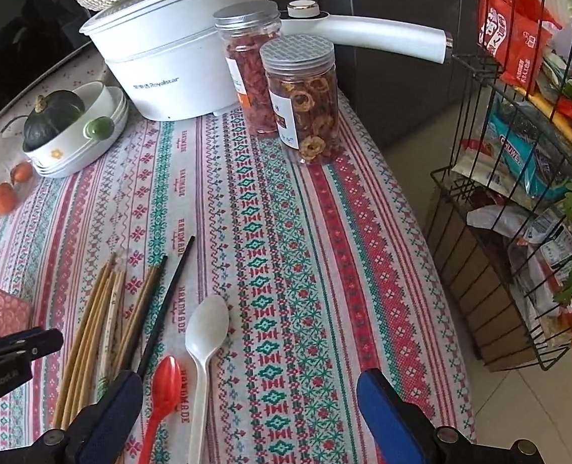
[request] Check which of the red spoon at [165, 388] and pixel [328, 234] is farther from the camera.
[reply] pixel [328, 234]
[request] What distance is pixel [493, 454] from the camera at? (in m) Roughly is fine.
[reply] ~0.06 m
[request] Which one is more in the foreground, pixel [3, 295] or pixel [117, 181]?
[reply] pixel [3, 295]
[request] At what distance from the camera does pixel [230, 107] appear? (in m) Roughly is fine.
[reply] ~0.37 m
